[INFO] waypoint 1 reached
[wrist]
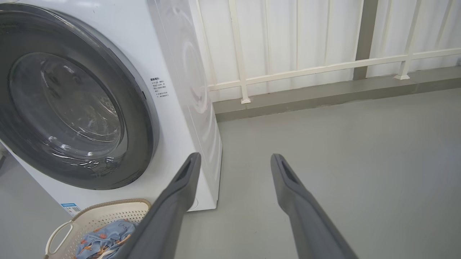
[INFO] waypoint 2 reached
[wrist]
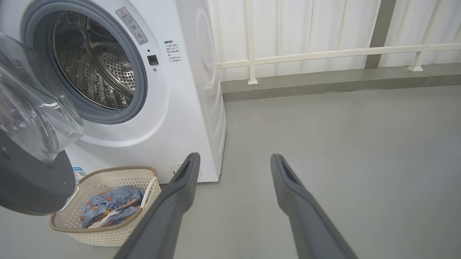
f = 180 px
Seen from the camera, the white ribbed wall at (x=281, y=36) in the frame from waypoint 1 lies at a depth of 43.1 in.
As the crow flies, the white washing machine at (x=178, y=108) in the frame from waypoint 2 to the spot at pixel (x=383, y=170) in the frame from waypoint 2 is 26.6 in.
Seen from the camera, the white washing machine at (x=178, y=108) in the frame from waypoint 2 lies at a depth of 18.6 in.
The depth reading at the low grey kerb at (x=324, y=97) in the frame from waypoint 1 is 43.7 in.
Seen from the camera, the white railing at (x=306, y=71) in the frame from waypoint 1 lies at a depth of 44.7 in.
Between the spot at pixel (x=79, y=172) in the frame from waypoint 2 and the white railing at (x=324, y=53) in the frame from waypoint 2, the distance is 54.8 in.
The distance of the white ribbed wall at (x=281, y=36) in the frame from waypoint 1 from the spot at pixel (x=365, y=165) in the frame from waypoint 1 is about 34.0 in.
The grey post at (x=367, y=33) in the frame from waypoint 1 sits 41.0 in from the camera.
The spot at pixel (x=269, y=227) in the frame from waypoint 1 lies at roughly 20.6 in from the camera.
